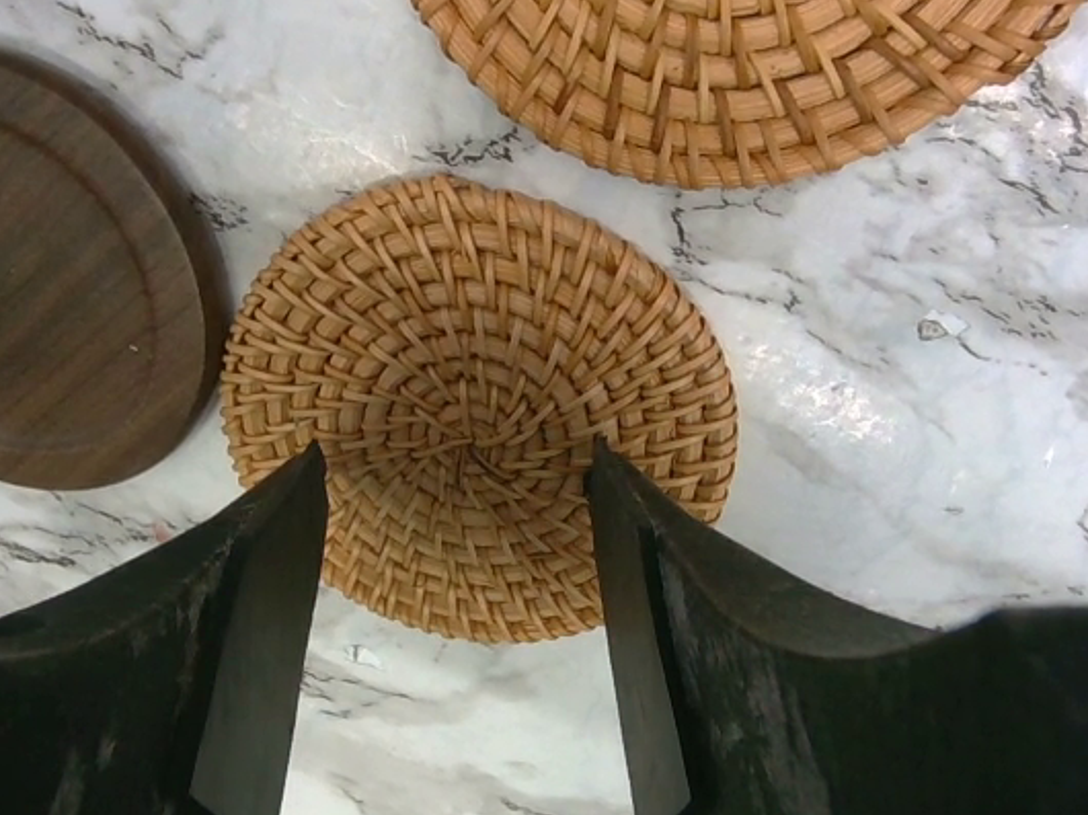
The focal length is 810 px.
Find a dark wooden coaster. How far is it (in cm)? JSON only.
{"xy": [29, 308], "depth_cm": 15.5}
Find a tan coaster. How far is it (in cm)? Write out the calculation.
Position in the image: (692, 27)
Opposite edges: (432, 27), (1064, 27)
Apparent span = 1064 − 432 = 632 px
True span ≈ 9.0 cm
Distance from the camera = focal length × true span / apparent span = 810 × 9.0 / 632 = 11.5 cm
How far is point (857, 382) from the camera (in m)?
0.14
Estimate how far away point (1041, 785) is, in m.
0.03
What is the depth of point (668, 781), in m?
0.09
